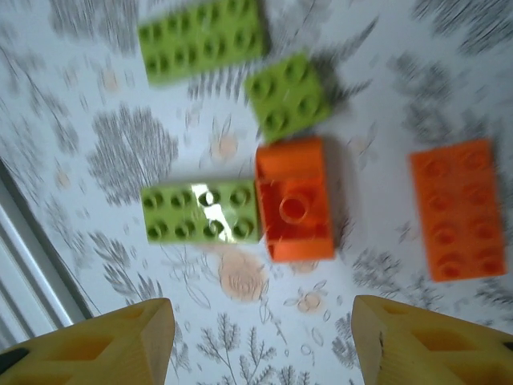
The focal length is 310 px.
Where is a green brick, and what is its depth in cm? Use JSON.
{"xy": [285, 92], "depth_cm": 14.0}
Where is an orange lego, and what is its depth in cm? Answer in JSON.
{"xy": [454, 176], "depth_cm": 13.9}
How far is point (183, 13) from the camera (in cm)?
15.4
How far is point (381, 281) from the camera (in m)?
0.17
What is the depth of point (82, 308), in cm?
21.7
